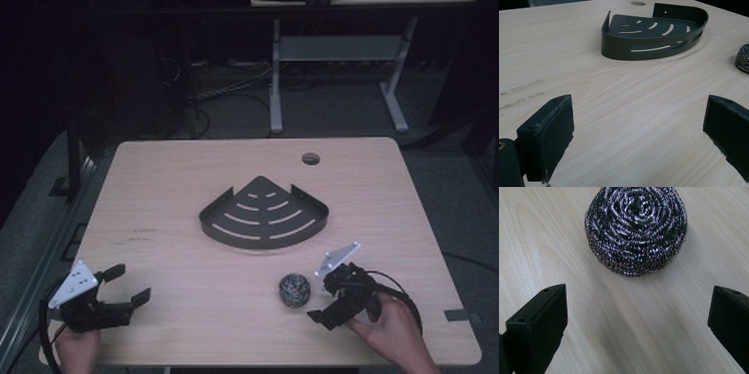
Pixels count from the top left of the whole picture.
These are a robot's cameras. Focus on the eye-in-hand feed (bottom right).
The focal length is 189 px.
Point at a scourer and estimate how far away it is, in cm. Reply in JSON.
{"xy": [635, 224], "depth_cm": 10.3}
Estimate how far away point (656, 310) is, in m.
0.130
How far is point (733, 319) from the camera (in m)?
0.076
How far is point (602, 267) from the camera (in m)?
0.138
